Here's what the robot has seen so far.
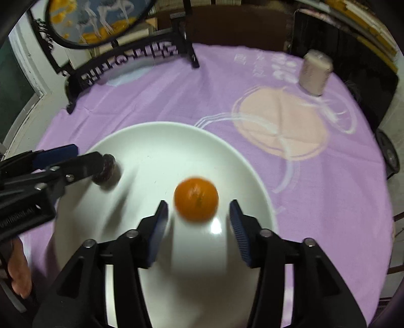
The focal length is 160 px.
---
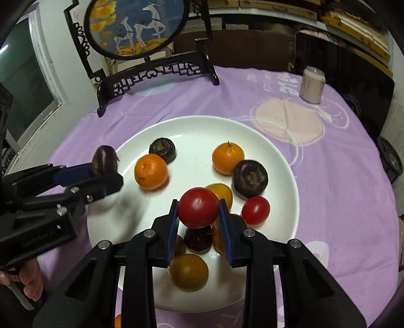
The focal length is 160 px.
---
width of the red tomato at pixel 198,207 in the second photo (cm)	3
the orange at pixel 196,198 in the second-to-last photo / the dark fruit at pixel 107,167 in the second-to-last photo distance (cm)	11
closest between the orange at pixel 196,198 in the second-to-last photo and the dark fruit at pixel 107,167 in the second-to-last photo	orange
